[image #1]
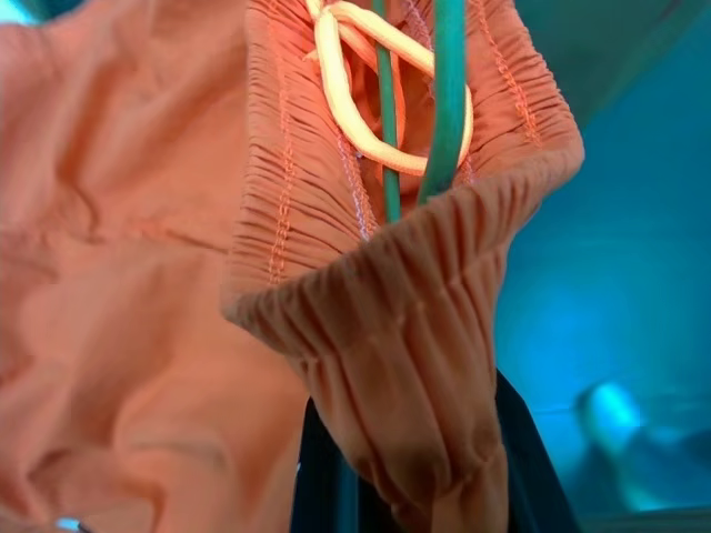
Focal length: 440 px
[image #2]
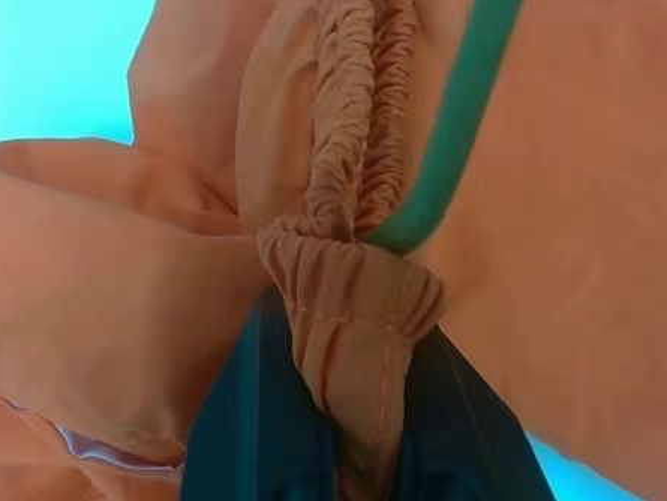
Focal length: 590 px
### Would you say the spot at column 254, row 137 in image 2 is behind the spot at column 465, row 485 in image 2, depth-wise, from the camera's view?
yes

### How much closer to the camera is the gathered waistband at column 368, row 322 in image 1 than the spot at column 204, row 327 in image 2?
2.5 cm

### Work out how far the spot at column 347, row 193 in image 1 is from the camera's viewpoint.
9.8 cm

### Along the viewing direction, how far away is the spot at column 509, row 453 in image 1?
6.1 cm

